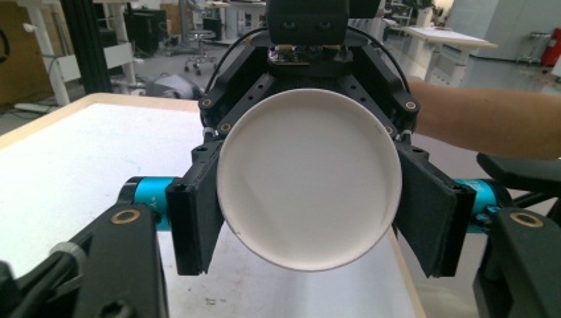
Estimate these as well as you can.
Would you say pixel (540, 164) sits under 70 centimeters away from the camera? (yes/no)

yes

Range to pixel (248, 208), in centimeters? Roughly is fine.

9

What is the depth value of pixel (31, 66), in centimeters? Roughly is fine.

196

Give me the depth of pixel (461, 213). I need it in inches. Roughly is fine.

3

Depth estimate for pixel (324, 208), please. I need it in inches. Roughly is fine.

3

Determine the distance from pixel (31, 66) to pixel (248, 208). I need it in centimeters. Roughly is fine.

261

